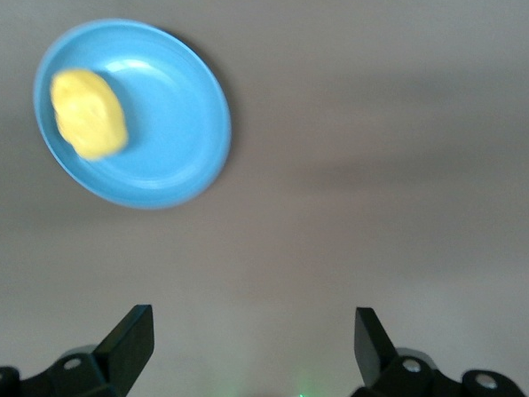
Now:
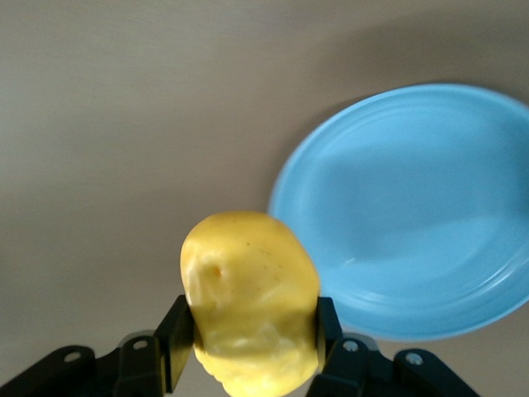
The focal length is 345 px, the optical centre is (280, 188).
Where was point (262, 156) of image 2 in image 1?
[33, 63]
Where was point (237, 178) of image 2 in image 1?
[15, 78]
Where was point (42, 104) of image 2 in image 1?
out of view
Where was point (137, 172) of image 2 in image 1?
out of view
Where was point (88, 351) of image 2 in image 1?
on the gripper
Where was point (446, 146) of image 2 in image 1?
[154, 71]
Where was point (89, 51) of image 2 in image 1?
out of view
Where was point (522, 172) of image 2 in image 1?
[200, 93]
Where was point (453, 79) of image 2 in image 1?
[157, 28]
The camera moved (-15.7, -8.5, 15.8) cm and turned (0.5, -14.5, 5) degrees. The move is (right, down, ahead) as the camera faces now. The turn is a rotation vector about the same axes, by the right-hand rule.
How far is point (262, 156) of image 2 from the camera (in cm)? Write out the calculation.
Same point in image 1: (33, 63)
Lens distortion: small
Corrected for the turn = (33, 63) rotated by (-0.5, 14.5, -5) degrees = (139, 98)
Shift in x = 139 - 262 = -123 px
Pixels from centre = 139 - 280 = -141 px
Depth = (focal length * move right - pixels from centre * move ahead) / shift = (345 * (-15.7) - (-141) * 15.8) / (-123) = (-5416.5 - (-2227.8)) / (-123) = -3188.7 / (-123) = 25.9 cm
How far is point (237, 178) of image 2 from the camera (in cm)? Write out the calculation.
Same point in image 1: (15, 78)
Lens distortion: small
Corrected for the turn = (15, 78) rotated by (-0.5, 14.5, -5) degrees = (127, 113)
Shift in x = 127 - 237 = -110 px
Pixels from centre = 127 - 280 = -153 px
Depth = (focal length * move right - pixels from centre * move ahead) / shift = (345 * (-15.7) - (-153) * 15.8) / (-110) = (-5416.5 - (-2417.4)) / (-110) = -2999.1 / (-110) = 27.3 cm
